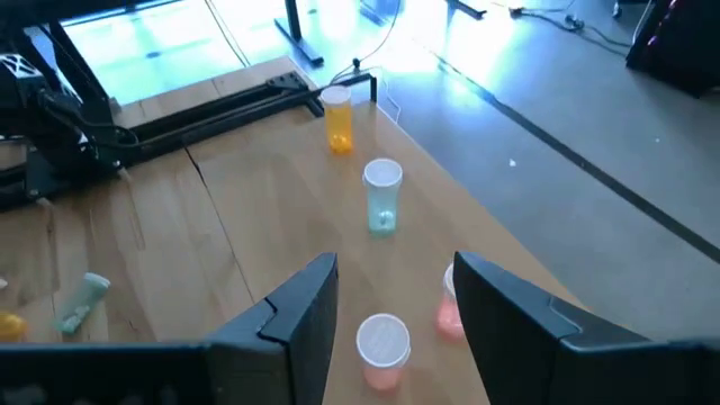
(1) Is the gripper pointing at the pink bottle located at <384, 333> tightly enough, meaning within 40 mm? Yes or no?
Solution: No
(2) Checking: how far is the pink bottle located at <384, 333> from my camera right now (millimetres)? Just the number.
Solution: 180
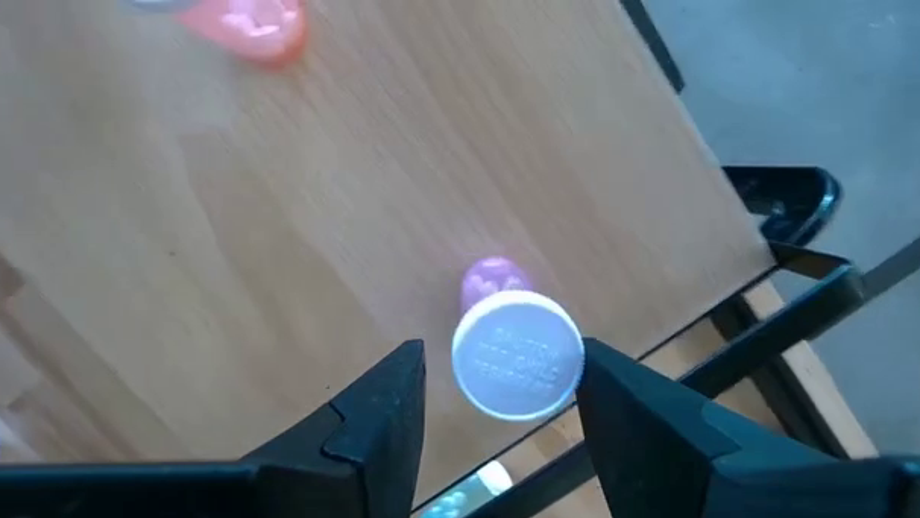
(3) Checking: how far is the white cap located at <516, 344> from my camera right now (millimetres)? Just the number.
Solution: 95
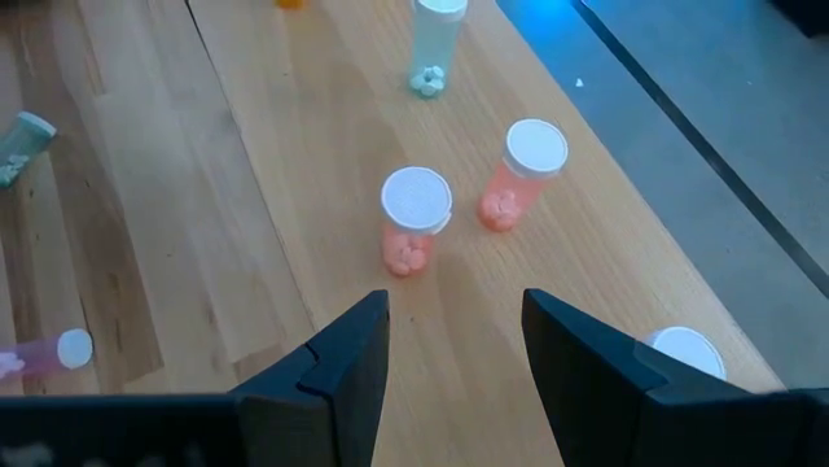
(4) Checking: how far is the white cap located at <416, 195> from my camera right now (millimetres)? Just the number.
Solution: 156
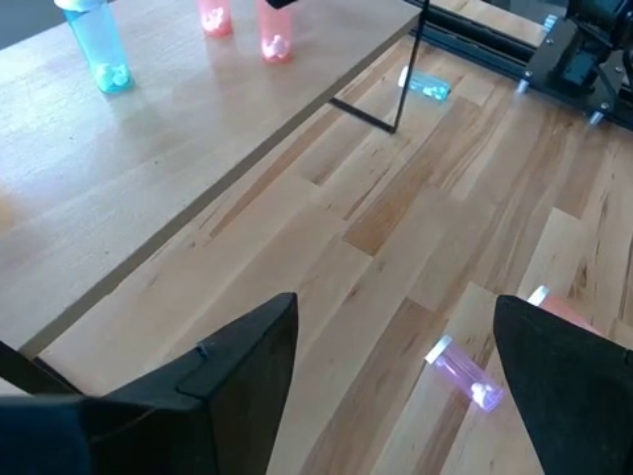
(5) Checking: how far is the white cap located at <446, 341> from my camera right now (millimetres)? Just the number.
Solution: 343
